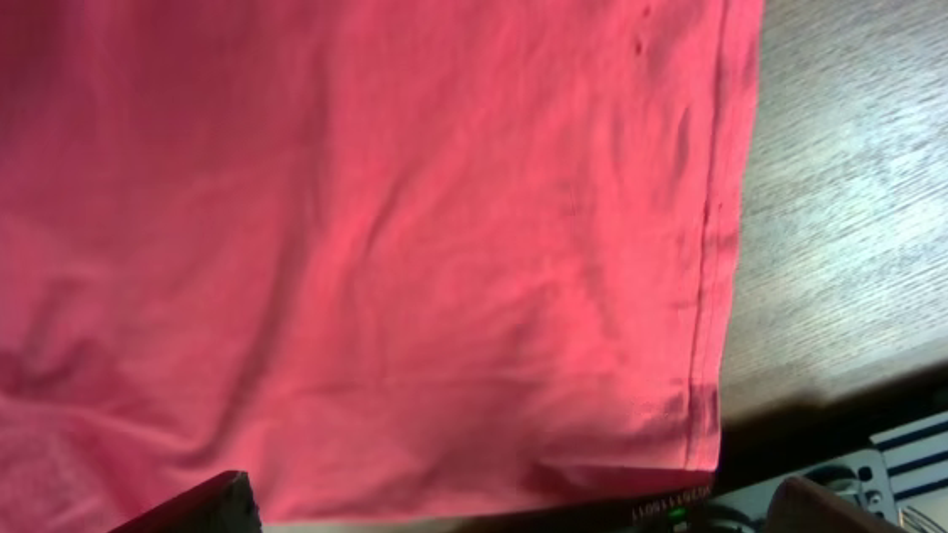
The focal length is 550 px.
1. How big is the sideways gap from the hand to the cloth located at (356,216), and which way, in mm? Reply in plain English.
The left-right offset of the cloth located at (356,216) with respect to the end effector is 67 millimetres left.
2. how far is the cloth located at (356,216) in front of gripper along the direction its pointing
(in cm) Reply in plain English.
In the pointing direction, the distance still to close between the jaws and the cloth located at (356,216) is 15.4 centimetres.
